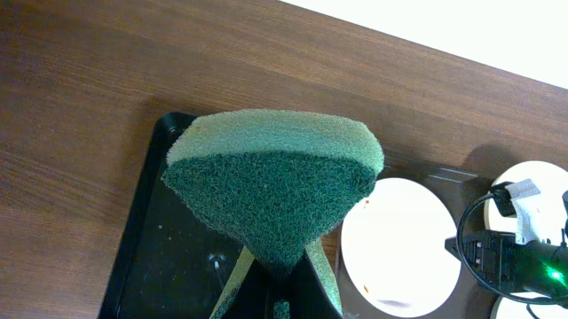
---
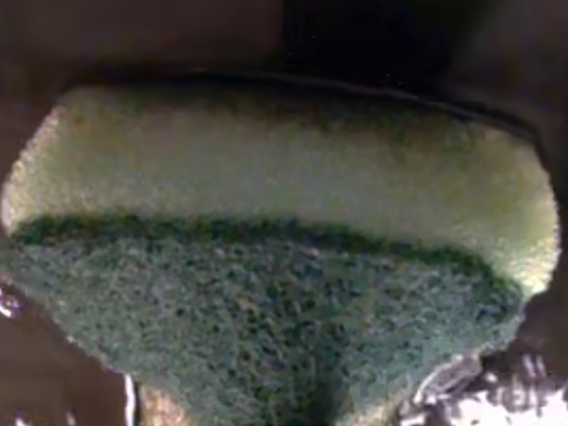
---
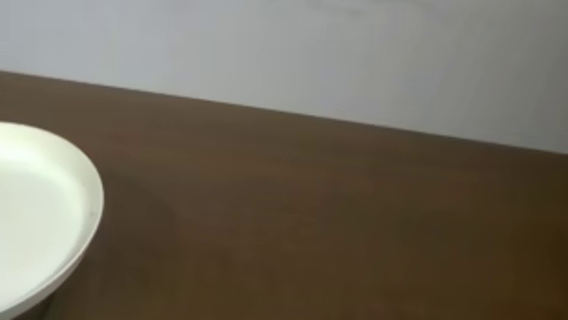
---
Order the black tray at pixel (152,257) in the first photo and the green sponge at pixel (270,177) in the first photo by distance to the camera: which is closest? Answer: The green sponge
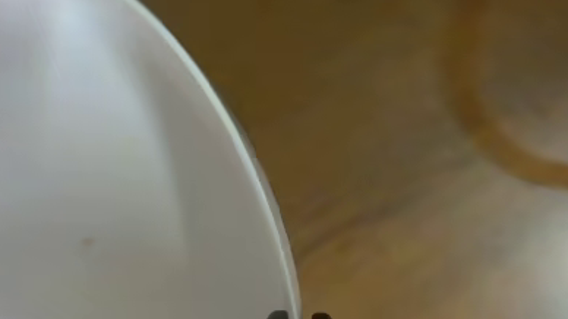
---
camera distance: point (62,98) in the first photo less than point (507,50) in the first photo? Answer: Yes
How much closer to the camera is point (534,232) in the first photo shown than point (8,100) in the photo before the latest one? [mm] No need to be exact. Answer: 221mm
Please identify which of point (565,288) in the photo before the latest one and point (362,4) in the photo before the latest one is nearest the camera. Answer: Point (565,288) in the photo before the latest one
